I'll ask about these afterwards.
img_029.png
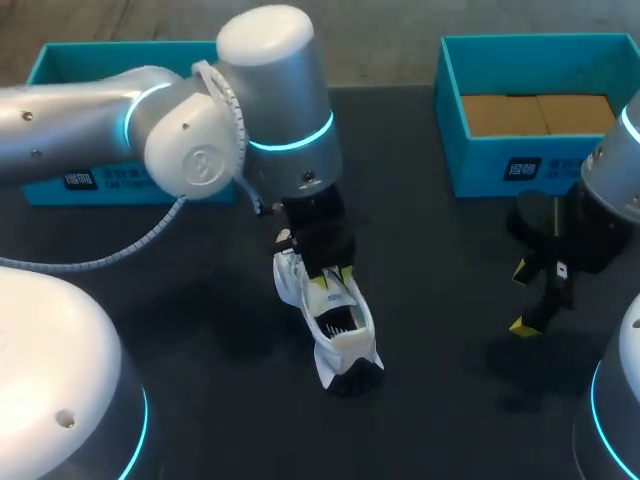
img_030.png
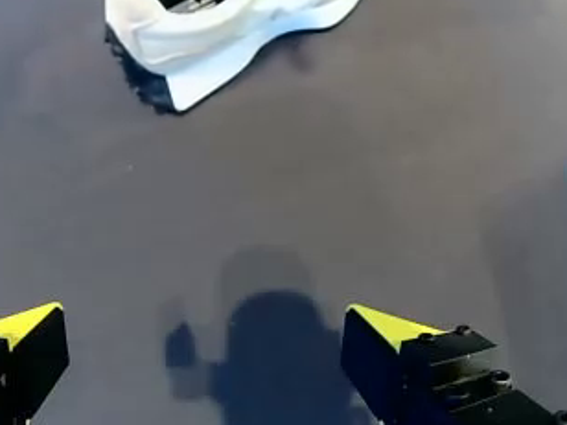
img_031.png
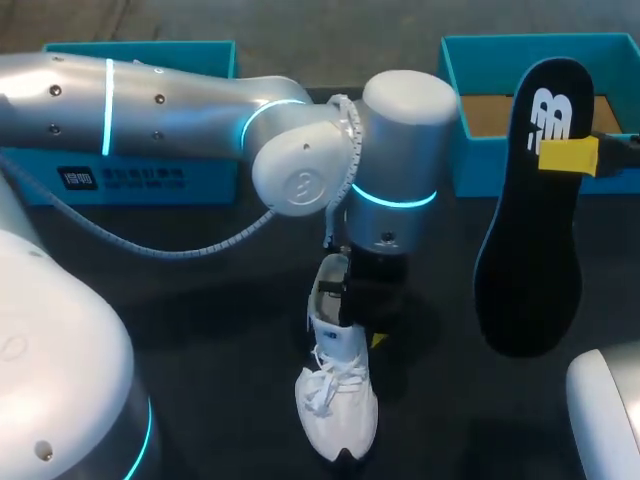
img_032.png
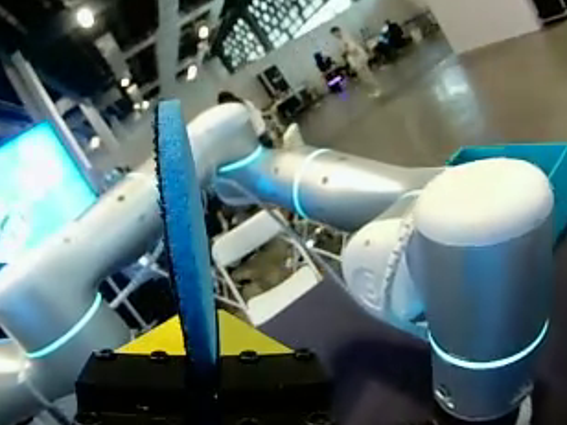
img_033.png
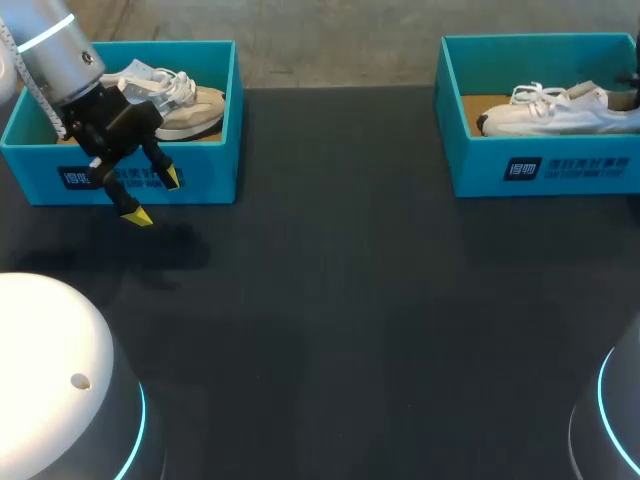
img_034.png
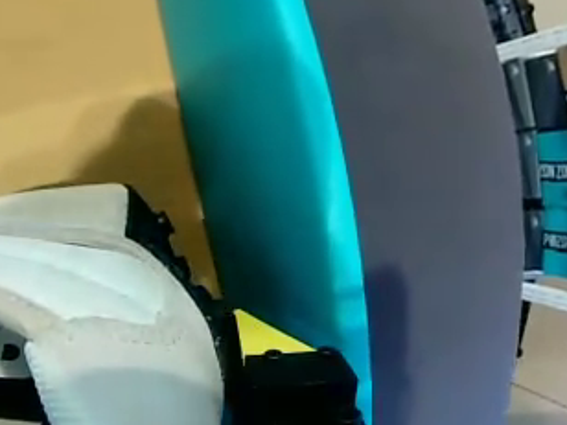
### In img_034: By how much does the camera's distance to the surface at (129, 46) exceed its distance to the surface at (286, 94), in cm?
By about 9.6 cm.

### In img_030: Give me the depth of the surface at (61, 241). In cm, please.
Estimated at 27.9 cm.

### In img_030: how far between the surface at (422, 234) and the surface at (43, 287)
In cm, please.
About 30.9 cm, straight-line.

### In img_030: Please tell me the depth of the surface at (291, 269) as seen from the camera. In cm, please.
28.5 cm or so.

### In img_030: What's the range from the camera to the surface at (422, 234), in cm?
Somewhere near 29.3 cm.

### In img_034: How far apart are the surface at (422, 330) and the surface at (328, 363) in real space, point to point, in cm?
Around 24.6 cm.

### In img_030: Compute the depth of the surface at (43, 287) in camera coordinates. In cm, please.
Its depth is about 27.1 cm.

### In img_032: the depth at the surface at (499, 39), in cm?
471.1 cm or so.

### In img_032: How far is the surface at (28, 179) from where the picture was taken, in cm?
Approximately 161.6 cm.

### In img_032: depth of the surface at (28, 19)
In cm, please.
481.4 cm or so.

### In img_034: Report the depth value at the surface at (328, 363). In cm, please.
Looks like 8.9 cm.

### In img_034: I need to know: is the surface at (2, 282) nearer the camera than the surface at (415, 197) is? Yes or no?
Yes.

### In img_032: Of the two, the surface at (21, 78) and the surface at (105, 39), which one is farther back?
It's the surface at (105, 39).

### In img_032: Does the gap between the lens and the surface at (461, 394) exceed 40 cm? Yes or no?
No.

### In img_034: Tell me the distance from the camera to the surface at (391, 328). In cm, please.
Looks like 28.5 cm.

